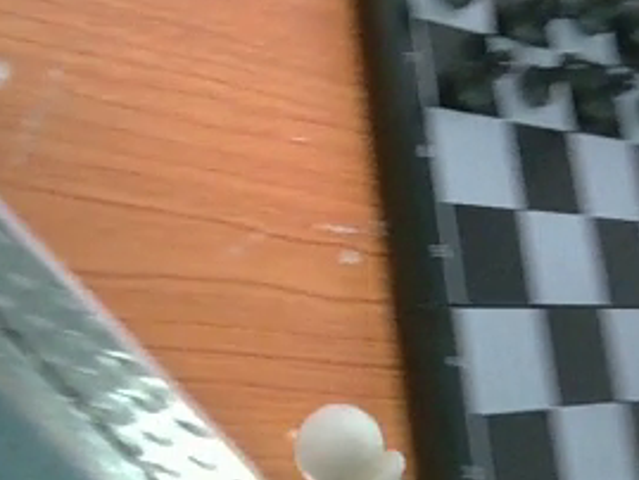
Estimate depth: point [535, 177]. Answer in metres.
0.307
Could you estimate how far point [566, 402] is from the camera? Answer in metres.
0.285
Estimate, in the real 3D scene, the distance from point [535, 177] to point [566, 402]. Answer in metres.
0.076
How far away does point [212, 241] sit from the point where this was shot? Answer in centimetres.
25.6
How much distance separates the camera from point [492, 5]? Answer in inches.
12.6
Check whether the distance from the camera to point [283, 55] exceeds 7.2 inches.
yes
